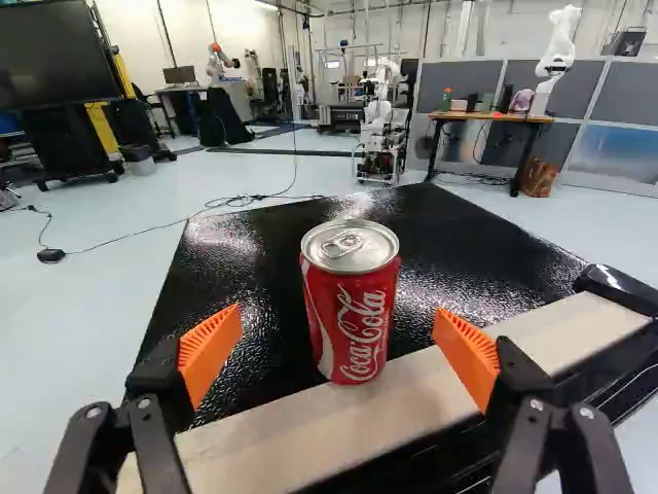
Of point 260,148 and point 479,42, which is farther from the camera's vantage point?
point 260,148

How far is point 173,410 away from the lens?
0.109 meters

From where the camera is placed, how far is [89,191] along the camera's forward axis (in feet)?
9.399

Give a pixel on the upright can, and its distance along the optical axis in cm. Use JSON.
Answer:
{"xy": [353, 314], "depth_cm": 13.4}

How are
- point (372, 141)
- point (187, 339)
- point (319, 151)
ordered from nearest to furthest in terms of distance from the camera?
point (187, 339) < point (372, 141) < point (319, 151)

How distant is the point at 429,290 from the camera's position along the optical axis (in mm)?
270

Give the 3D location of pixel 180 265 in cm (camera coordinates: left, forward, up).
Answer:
(20.8, 32.5, -0.7)

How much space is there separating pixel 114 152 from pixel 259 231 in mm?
4907

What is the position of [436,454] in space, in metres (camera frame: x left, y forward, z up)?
(-0.063, 0.152, -0.122)

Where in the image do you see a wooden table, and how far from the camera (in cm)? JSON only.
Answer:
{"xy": [494, 116], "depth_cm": 236.3}

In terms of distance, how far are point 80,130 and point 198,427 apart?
423.5 cm

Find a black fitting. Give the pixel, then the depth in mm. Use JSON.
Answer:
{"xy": [617, 289], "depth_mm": 228}

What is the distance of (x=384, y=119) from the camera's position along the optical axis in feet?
8.309

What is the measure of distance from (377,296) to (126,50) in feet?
23.440

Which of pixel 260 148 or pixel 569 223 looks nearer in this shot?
pixel 569 223

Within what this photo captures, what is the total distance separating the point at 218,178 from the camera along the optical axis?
3.135 meters

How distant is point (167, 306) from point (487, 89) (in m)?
3.447

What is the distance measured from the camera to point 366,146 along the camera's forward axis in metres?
2.766

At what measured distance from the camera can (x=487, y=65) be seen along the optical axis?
2455 mm

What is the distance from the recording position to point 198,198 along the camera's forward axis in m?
2.597
